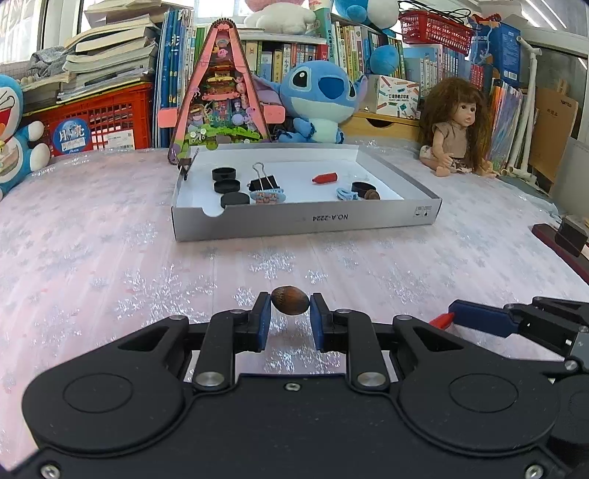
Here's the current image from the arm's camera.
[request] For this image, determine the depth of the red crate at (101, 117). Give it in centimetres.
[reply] 41.1 cm
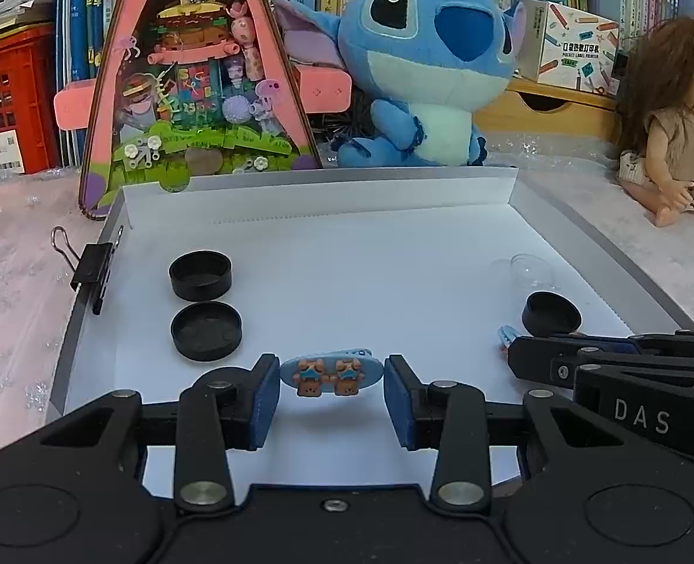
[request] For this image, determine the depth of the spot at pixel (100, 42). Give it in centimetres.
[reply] 29.5 cm
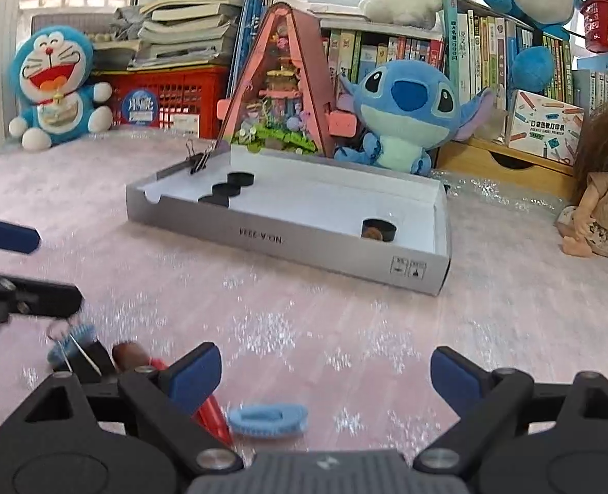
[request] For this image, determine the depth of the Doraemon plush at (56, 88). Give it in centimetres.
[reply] 57.2 cm
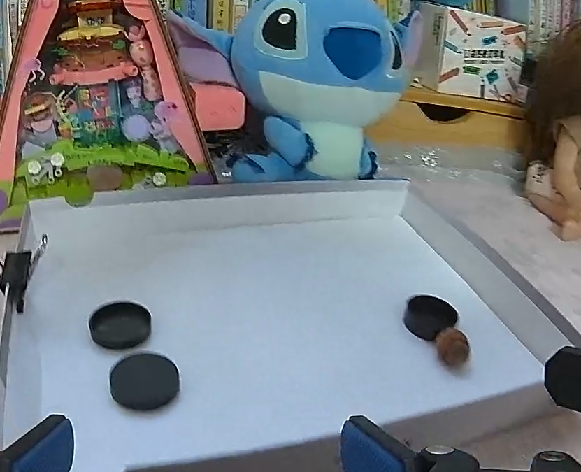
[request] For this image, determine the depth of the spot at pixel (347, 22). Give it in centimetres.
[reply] 35.9 cm
